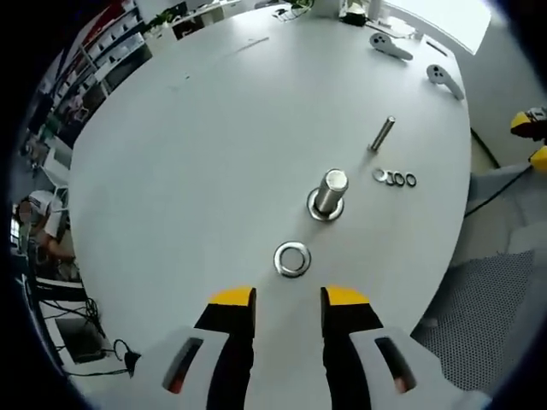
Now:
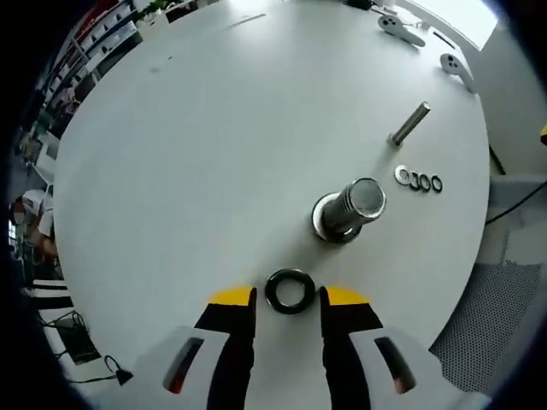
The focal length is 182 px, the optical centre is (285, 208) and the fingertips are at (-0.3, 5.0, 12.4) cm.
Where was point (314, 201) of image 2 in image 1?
[307, 193]
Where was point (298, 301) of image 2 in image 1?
[299, 267]
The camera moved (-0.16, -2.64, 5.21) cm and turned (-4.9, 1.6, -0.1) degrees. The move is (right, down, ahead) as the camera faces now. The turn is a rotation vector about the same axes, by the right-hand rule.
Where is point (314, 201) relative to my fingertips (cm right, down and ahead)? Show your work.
In image 1: (307, 193)
Lens distortion: small
Corrected for the turn = (307, 193) rotated by (4.9, -1.6, 0.1) degrees = (302, 177)
Parallax in y = 177 - 201 = -24 px
Pixels from centre = 177 - 208 = -31 px
Depth = (focal length × move down - pixels from centre × move ahead) / parallax = (182 × (-2.64) - (-31) × 5.21) / (-24) = (-480.48 - (-161.51)) / (-24) = -318.97 / (-24) = 13.3 cm
Right of the camera = (x - centre x) × depth / focal length = (314 - 285) × 13.3 / 182 = 2.1 cm
Down from the camera = (y - centre y) × depth / focal length = (201 - 208) × 13.3 / 182 = -0.5 cm
Offset = (right, down, depth) - fingertips = (2.1, -0.5, 13.3) - (-0.3, 5.0, 12.4) = (2.4, -5.5, 0.9) cm
Between the fingers? no
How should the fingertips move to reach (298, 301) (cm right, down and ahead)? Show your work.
In image 1: (299, 267)
Lens distortion: too large to triangulate
Depth ≈ 12.4 cm
Right of the camera ≈ 1.0 cm
Down from the camera ≈ 7.0 cm
Offset = (right, down, depth) - fingertips = (1.0, 7.0, 12.4) - (-0.3, 5.0, 12.4) = (1.3, 2.0, 0.0) cm
Between the fingers? no
